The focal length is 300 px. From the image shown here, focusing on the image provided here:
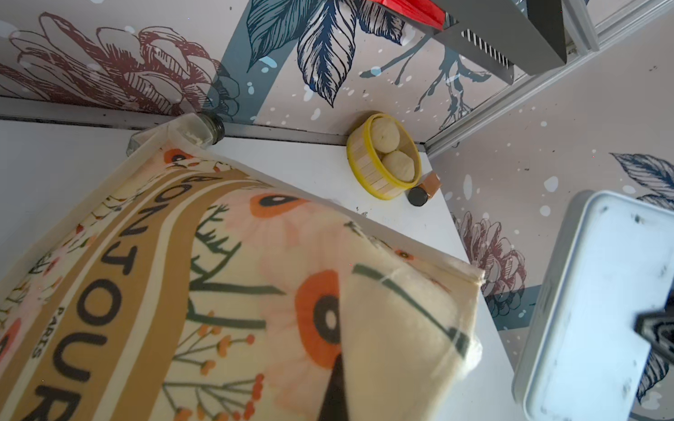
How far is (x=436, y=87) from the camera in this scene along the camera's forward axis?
2.080ft

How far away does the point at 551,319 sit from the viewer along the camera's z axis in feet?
0.85

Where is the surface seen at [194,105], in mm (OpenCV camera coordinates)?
(-204, -144, 447)

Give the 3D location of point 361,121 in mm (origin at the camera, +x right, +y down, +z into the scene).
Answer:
(56, -187, 664)

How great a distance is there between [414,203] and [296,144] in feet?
1.02

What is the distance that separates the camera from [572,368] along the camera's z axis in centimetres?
25.5

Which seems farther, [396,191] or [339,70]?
[396,191]

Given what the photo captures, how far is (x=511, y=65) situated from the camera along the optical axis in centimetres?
36.1

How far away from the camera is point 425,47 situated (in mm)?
504

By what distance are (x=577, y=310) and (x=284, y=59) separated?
0.43 metres

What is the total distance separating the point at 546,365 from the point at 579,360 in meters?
0.03

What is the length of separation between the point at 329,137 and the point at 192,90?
0.928 feet

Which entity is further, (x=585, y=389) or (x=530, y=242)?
(x=530, y=242)

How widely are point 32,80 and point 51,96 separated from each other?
0.02m

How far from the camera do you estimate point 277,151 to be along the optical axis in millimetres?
513

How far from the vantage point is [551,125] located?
67.9 centimetres

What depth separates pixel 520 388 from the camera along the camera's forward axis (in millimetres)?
267

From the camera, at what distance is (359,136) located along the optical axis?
60.2 centimetres

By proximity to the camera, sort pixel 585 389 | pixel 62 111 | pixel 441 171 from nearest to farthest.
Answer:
pixel 585 389, pixel 62 111, pixel 441 171

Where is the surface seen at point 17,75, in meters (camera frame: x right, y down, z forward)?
(-0.327, -0.131, 0.325)

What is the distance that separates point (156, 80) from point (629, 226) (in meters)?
0.52

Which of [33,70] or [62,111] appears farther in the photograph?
[62,111]

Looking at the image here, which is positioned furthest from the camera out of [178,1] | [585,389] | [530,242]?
[530,242]
